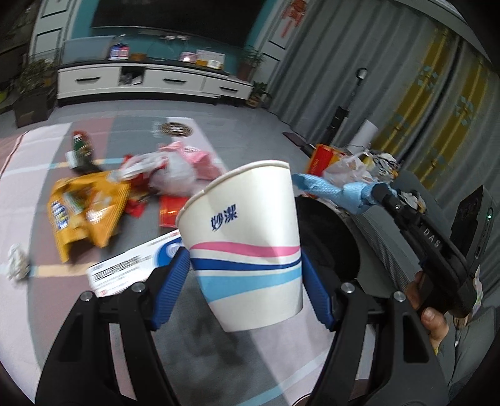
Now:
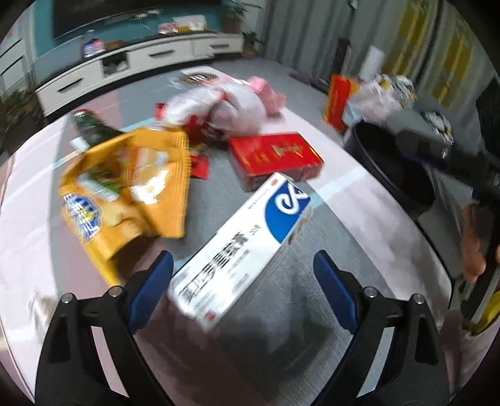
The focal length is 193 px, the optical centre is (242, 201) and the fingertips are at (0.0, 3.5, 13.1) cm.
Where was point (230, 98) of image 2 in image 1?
[166, 168]
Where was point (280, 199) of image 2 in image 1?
[172, 246]
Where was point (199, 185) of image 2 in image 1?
[133, 220]
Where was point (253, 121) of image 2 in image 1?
[181, 187]
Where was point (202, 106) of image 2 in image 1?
[149, 168]
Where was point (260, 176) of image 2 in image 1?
[170, 228]
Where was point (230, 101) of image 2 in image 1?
[165, 170]
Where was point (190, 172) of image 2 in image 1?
[123, 212]
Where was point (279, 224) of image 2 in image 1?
[164, 260]
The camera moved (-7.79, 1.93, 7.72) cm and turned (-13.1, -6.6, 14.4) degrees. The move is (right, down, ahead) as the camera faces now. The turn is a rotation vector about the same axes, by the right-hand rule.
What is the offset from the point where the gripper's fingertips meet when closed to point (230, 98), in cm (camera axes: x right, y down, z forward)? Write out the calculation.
Match in image 1: (166, 168)
Lens distortion: too large to triangulate
Depth by eye ≈ 15.6 cm
Right of the camera ≈ -1.1 cm
Down from the camera ≈ -9.3 cm
Offset = (right, down, depth) − fingertips = (-1.1, -9.3, 15.6) − (0.0, 3.5, 13.1) = (-1.1, -12.8, 2.5) cm
Between the fingers? no
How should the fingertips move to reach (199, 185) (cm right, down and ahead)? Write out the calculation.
Match in image 1: (133, 220)
Lens distortion: too large to triangulate
Depth by eye ≈ 17.6 cm
Right of the camera = (x − centre x) × depth ÷ focal length = (199 − 242) × 17.6 ÷ 193 = -3.9 cm
Down from the camera = (y − centre y) × depth ÷ focal length = (185 − 201) × 17.6 ÷ 193 = -1.5 cm
Offset = (right, down, depth) − fingertips = (-3.9, -1.5, 17.6) − (0.0, 3.5, 13.1) = (-3.9, -5.0, 4.5) cm
Between the fingers? no
